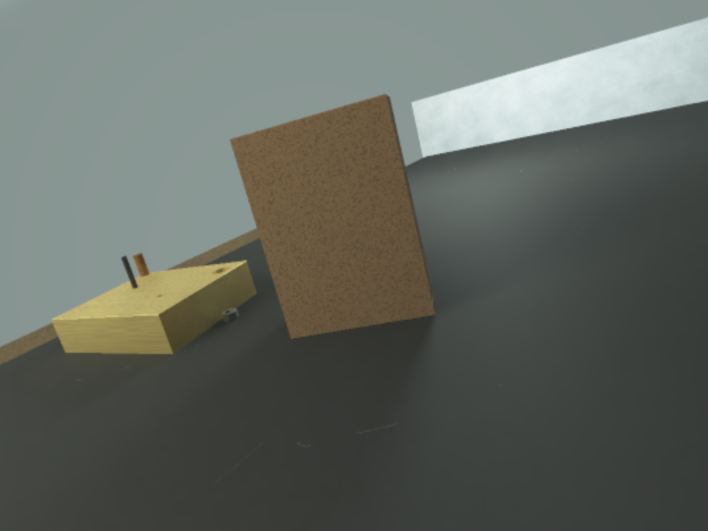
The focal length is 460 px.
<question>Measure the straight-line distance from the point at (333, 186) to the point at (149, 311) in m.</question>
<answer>0.24m</answer>
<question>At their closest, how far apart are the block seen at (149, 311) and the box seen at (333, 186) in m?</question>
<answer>0.10m</answer>
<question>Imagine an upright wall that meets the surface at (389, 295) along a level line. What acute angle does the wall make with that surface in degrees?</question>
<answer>0°</answer>
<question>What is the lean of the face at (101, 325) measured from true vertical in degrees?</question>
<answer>0°</answer>
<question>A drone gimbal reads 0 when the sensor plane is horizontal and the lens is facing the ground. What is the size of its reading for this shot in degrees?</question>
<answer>73°</answer>
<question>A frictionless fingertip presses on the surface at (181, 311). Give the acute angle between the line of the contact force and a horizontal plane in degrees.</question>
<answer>1°</answer>
